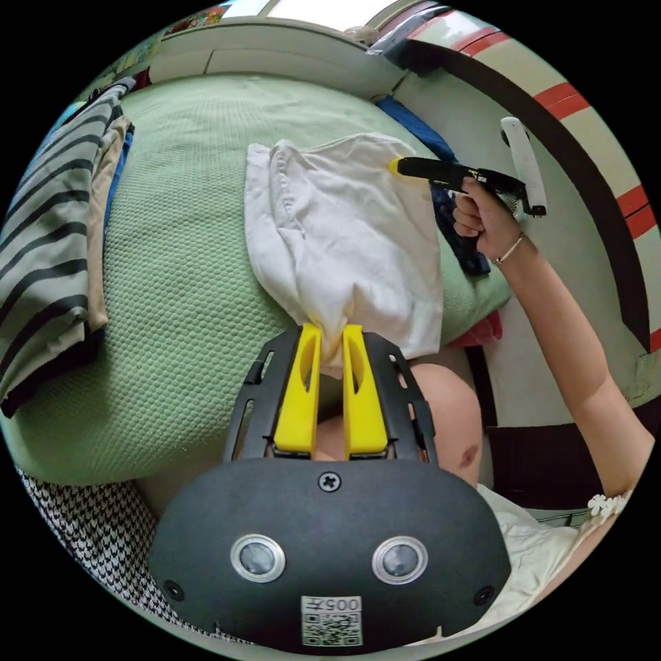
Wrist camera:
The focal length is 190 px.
[request] Estimate the camera's range to the spot at 247,259.
A) 70.5 cm
B) 19.1 cm
C) 135.5 cm
D) 36.7 cm
[reply] B)
[request] Say the depth of the spot at 496,319.
A) 22.2 cm
B) 91.4 cm
C) 45.1 cm
D) 11.0 cm
[reply] B)
[request] Give me the range from the camera to the spot at 504,367.
A) 96.6 cm
B) 181.1 cm
[reply] A)
